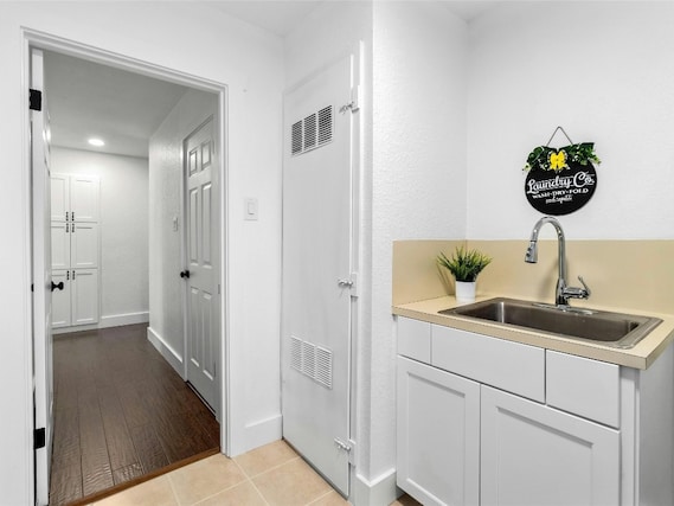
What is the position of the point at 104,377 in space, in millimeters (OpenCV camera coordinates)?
(-2038, 1091, 3081)

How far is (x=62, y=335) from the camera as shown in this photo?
14.4ft

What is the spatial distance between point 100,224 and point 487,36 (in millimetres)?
5024

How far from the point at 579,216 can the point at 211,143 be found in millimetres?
2267

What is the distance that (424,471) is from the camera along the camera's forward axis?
150 centimetres

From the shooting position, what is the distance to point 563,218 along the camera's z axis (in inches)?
66.1

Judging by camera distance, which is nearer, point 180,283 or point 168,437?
point 168,437

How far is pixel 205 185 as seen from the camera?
263 centimetres

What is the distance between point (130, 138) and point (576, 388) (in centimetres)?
480

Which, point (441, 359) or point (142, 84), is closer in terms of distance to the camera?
point (441, 359)

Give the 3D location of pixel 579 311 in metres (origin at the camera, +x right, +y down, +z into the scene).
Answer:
(1.02, 0.24, 1.50)

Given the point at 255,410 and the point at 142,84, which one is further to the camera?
the point at 142,84

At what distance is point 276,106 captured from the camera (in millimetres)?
2091

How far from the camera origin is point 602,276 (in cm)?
156

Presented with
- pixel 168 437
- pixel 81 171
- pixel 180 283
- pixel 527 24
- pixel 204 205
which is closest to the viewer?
pixel 527 24

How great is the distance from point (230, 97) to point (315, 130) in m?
0.53

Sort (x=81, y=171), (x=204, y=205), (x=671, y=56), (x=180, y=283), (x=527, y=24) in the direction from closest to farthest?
(x=671, y=56) → (x=527, y=24) → (x=204, y=205) → (x=180, y=283) → (x=81, y=171)

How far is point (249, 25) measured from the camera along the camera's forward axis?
198 cm

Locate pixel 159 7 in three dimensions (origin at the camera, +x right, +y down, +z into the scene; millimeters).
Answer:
(-865, -1192, 1710)

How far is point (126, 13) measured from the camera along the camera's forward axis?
1630 millimetres

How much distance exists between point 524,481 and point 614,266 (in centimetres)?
96

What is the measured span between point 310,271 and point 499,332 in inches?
38.1

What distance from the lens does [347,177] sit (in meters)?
1.63
